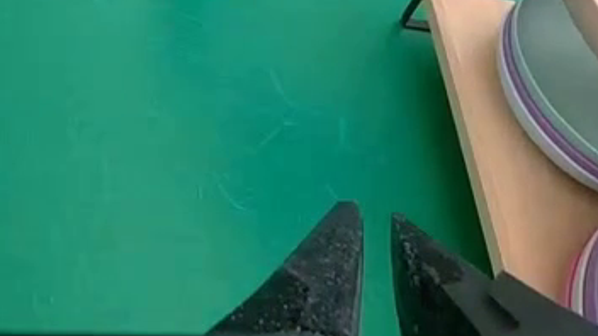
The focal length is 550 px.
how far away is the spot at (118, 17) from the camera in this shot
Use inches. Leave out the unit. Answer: 14.9
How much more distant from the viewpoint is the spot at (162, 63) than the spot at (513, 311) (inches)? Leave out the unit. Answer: 12.2
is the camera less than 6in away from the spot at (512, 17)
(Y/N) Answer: N
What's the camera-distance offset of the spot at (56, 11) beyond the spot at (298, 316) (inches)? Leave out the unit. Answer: 11.9
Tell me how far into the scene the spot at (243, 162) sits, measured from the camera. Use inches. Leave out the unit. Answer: 14.2
